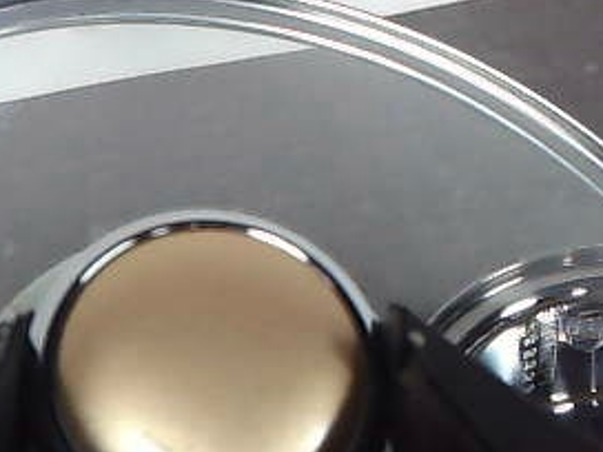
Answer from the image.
Is the surface at [100, 244] out past 64 mm from the camera? True or false? Answer: true
What's the straight distance from the surface at [3, 439] over to the surface at [3, 411]? Tell me briefly. Answer: ~4 mm
Tell me how far into the scene the surface at [3, 411] sits, measured from the camera. Answer in a sentence. Answer: I'd say 110 mm.
Let me know the depth of the surface at [369, 422]. Answer in a sentence. Answer: The camera is 114 mm from the surface at [369, 422].
the surface at [262, 211] or the surface at [3, 439] nearer to camera
Tell me briefly. Answer: The surface at [3, 439].
depth from camera for the surface at [537, 187]
Tell me briefly. Answer: 711 mm or so.
